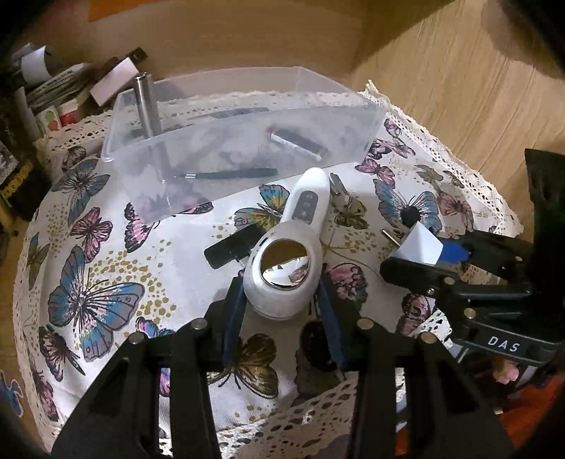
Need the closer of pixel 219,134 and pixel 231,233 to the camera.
pixel 219,134
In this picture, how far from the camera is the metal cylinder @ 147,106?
around 115 mm
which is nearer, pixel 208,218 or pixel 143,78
pixel 143,78
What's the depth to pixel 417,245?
around 123 mm
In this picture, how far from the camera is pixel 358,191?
around 212 mm
